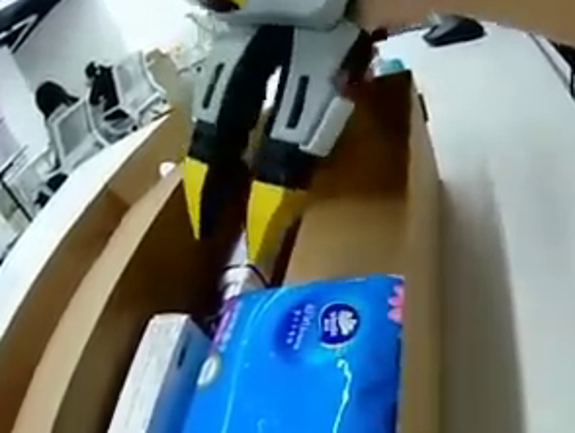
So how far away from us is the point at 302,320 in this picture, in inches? 7 in.
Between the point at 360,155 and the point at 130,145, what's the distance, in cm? 80 cm.
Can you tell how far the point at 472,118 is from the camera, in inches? 14 in.
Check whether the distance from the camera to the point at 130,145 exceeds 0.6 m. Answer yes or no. Yes.
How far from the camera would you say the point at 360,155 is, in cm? 31 cm.
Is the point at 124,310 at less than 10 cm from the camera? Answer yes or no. No.
